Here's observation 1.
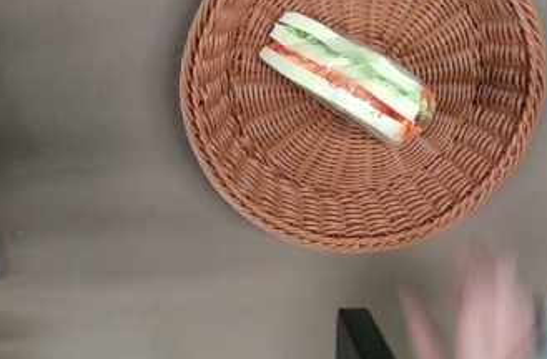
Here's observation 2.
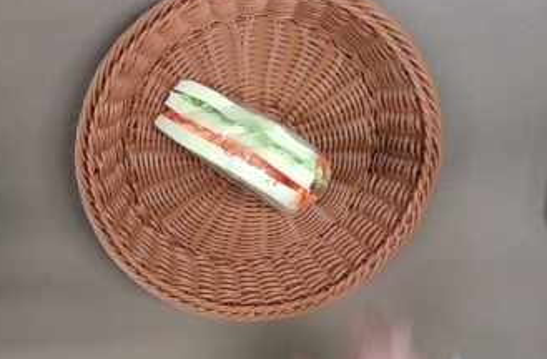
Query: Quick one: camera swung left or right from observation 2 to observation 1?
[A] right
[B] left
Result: B
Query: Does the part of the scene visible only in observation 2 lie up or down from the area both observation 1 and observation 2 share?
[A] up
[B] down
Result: A
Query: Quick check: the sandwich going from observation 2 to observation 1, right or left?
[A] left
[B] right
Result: B
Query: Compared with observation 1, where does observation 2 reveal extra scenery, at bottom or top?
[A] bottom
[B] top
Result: B
